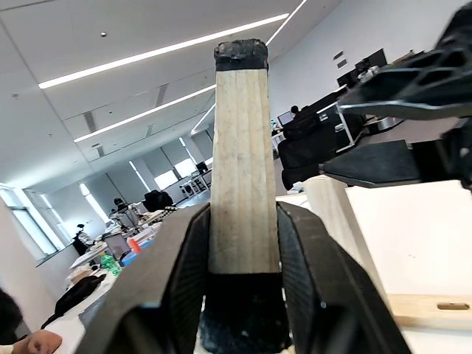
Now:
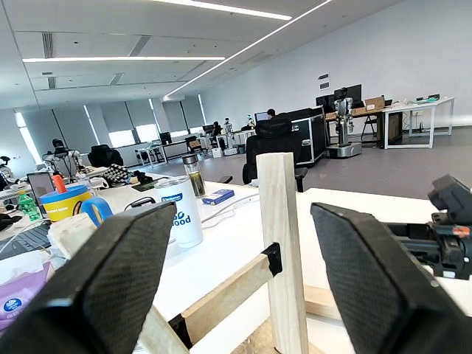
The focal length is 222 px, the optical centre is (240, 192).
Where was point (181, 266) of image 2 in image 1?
hidden
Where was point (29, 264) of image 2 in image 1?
hidden
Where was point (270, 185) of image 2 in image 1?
[325, 210]
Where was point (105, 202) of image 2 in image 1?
hidden
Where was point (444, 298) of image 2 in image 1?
on the gripper
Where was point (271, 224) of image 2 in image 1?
hidden
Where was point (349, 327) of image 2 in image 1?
on the gripper
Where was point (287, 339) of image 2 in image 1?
out of view
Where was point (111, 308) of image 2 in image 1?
on the gripper
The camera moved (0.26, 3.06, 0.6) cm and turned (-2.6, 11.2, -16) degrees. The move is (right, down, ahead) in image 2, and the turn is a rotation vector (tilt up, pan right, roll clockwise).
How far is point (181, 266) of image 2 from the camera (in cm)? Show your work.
Same point in image 1: hidden, so can't triangulate
Depth by eye ≈ 48.4 cm
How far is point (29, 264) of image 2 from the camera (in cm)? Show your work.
Same point in image 1: hidden, so can't triangulate
Depth by eye ≈ 44.6 cm
